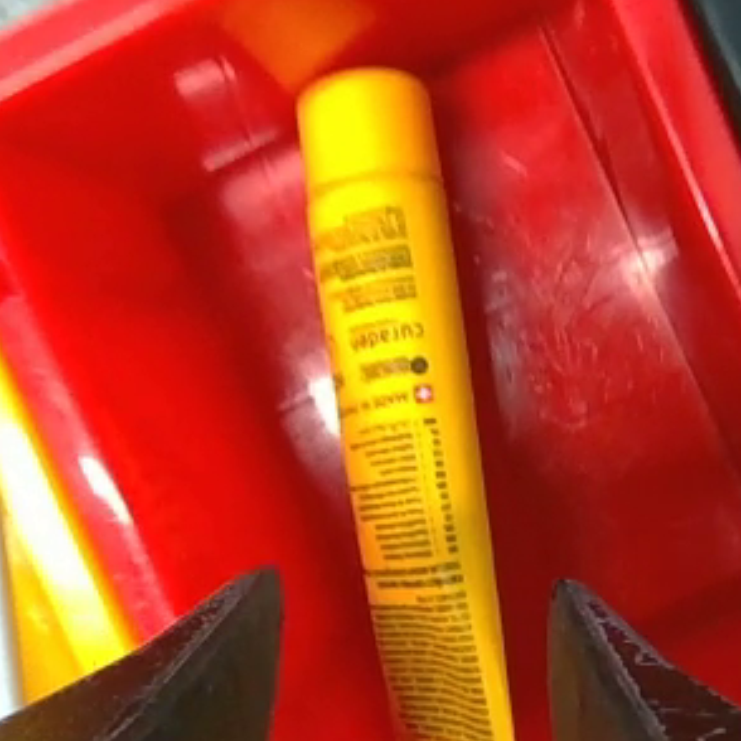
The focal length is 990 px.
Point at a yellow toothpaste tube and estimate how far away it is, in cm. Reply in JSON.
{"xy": [381, 228], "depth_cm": 19.5}
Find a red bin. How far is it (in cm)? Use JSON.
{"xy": [684, 459], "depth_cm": 22.4}
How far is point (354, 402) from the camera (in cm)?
20.1
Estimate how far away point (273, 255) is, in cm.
22.8
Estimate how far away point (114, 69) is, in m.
0.163
